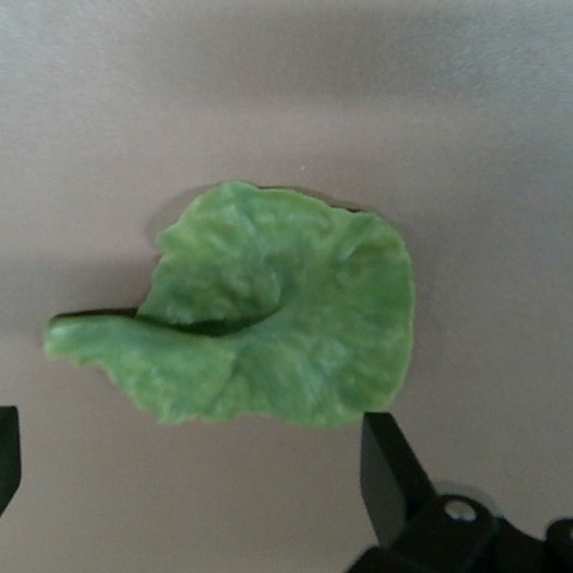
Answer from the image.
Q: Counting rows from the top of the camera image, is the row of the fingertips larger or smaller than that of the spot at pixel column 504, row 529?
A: smaller
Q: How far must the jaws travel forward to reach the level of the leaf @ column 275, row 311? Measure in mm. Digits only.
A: 75
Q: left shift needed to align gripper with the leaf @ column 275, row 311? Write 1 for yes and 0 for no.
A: 0
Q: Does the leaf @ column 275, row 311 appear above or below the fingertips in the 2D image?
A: above
